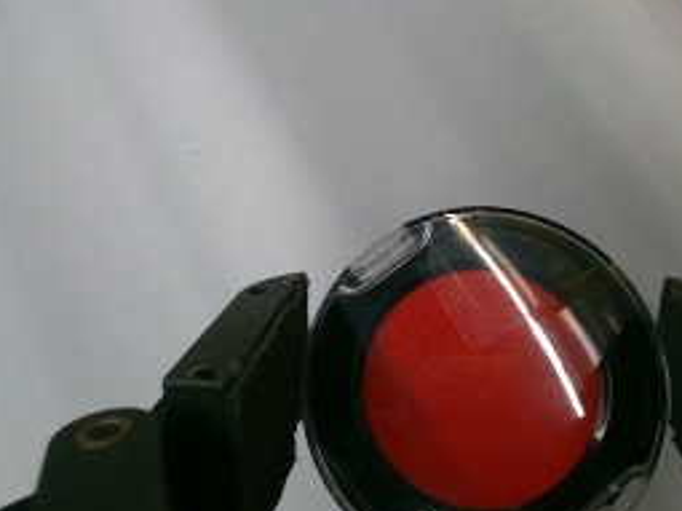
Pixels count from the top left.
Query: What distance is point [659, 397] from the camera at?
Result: About 7.4 centimetres.
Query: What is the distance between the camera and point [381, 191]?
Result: Its depth is about 16.8 centimetres.
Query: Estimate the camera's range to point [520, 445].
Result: Roughly 7.6 centimetres from the viewpoint.
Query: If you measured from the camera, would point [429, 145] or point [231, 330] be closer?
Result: It's point [231, 330].
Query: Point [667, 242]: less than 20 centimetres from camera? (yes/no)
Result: Yes.
